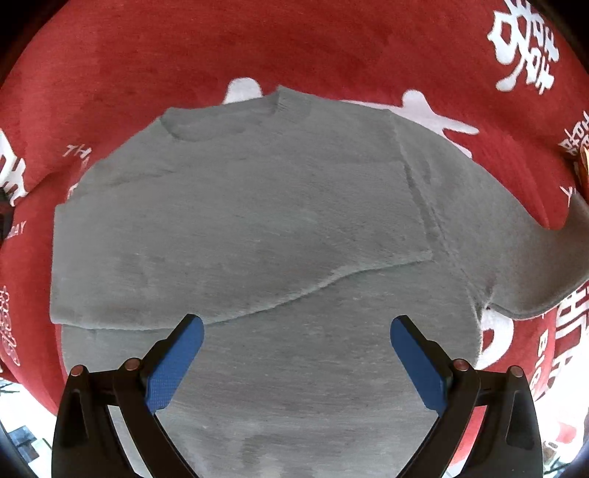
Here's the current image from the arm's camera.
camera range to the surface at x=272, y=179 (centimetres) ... 16.8
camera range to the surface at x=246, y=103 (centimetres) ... 18.9
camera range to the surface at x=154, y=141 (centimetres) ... 17.8
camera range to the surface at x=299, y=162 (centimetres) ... 17.2
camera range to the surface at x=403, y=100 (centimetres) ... 20.5
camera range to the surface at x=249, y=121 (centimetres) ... 18.4
